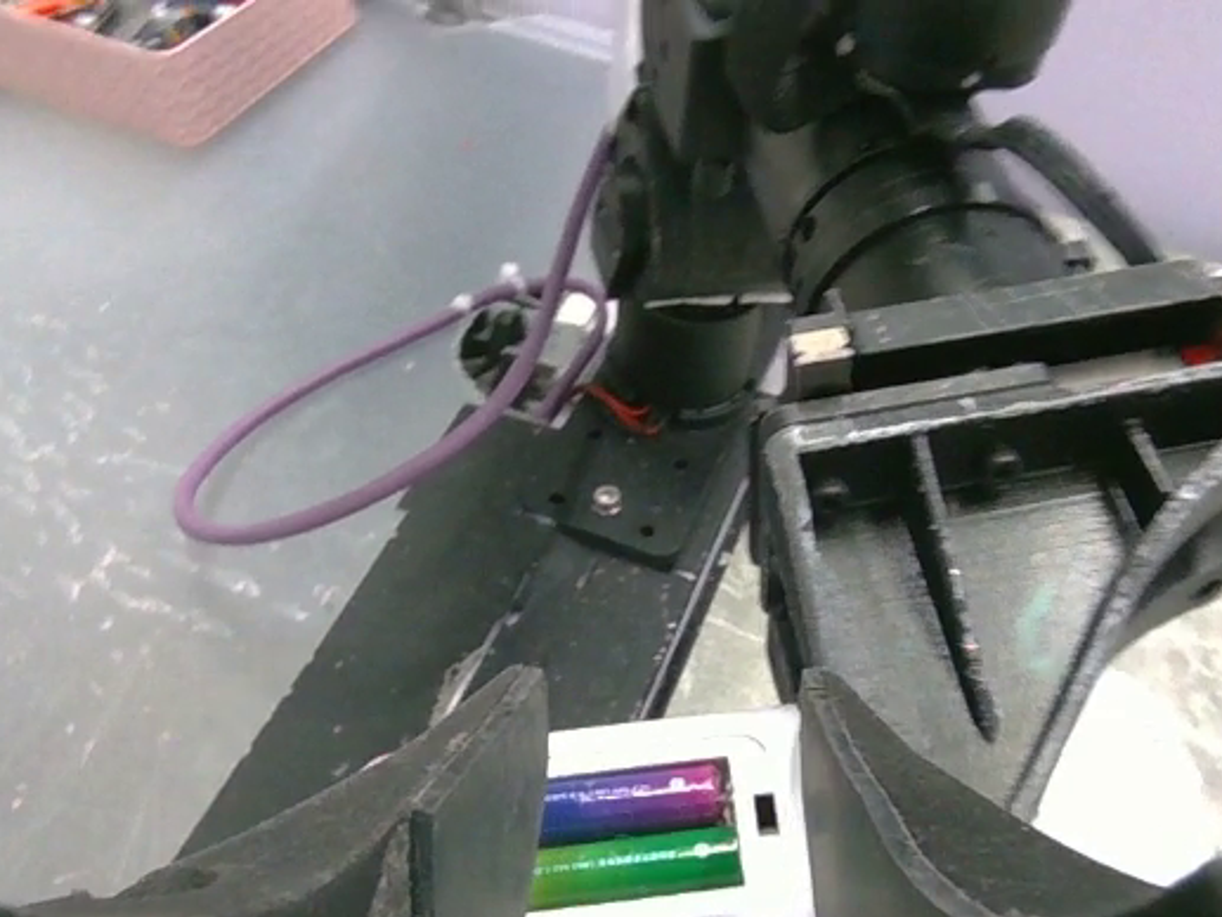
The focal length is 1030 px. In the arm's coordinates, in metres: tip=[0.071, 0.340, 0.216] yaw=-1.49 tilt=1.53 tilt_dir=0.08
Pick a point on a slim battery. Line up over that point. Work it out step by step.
Slim battery: pixel (629, 868)
Going straight down, the gripper lands at: (655, 758)
Offset right in the picture ≈ -0.002 m
Offset up in the picture ≈ -0.018 m
Picture right, in the arm's axes = (cos(yaw), sin(yaw)) = (cos(-1.49), sin(-1.49)) = (0.081, -0.997)
Picture up, in the arm's axes = (-sin(yaw), cos(yaw)) = (0.997, 0.081)
Move = offset right · picture right + offset up · picture up = -0.002 · (0.081, -0.997) + (-0.018) · (0.997, 0.081) = (-0.018, 0.001) m
Target = tip + move = (0.071, 0.340) + (-0.018, 0.001) = (0.053, 0.341) m
Distance to move = √((-0.018)² + 0.001²) = 0.018 m
Lined up before the move (within 0.02 m)? 0.018 < 0.02, so yes
